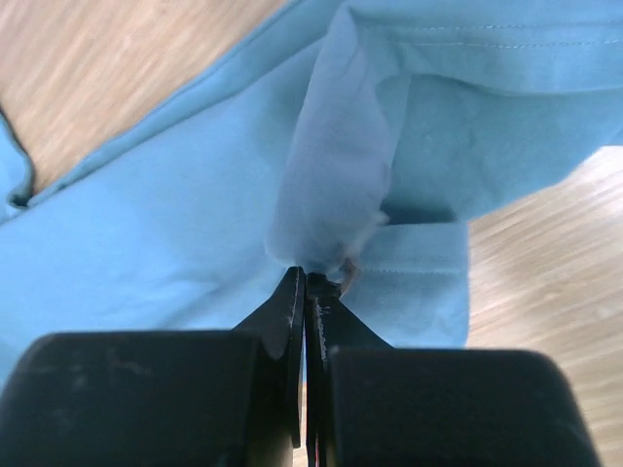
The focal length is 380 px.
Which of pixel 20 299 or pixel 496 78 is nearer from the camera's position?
pixel 496 78

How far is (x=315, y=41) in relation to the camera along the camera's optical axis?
181 millimetres

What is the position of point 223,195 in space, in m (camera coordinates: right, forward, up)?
(-0.054, 0.228, 0.023)

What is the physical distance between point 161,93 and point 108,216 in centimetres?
9.5

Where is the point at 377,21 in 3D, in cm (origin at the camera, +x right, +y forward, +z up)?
(2.8, 16.5, 9.2)

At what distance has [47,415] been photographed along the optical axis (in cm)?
3.0

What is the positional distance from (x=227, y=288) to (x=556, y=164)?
19.7 centimetres

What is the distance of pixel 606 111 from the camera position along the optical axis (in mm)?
156

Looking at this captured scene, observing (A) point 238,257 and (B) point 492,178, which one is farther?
(A) point 238,257

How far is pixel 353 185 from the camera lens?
0.17m

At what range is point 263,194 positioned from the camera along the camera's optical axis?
0.22 metres

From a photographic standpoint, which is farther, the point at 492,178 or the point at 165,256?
the point at 165,256

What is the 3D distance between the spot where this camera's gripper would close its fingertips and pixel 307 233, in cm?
1.8

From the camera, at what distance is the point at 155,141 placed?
22.8 centimetres

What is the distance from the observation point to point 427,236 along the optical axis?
7.67 inches

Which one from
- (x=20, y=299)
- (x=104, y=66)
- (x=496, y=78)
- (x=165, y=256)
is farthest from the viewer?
(x=20, y=299)

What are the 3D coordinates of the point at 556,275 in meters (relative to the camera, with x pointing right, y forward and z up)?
(0.126, 0.195, -0.022)

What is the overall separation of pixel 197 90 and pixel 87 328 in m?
0.22

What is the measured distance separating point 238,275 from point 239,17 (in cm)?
14.9

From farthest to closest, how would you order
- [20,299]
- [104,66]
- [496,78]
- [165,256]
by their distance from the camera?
1. [20,299]
2. [165,256]
3. [104,66]
4. [496,78]

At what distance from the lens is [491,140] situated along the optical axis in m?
0.17

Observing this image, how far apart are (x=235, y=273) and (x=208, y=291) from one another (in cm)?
2.8

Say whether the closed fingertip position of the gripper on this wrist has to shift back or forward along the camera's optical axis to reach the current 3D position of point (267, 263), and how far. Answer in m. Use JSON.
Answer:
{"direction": "forward", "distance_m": 0.084}

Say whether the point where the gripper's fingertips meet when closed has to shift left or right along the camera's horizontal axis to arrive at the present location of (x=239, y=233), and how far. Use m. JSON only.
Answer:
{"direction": "left", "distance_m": 0.042}

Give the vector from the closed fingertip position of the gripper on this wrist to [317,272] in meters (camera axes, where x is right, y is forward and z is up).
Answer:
(0.005, -0.010, 0.003)

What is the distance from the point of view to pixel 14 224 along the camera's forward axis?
0.958 feet

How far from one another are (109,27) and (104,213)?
116mm
